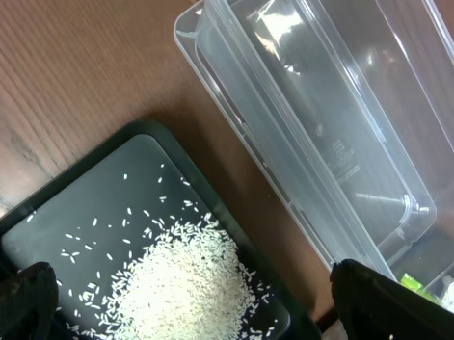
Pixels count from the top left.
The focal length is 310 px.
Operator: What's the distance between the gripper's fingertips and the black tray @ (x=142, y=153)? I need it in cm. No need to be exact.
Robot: 19 centimeters, roughly.
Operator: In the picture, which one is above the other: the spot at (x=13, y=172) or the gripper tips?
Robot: The spot at (x=13, y=172) appears above the gripper tips in the picture.
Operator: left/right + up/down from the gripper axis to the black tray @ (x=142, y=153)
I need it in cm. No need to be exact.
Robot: Move 4 centimeters to the left and 4 centimeters down.
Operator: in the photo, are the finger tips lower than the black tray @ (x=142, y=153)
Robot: Yes.
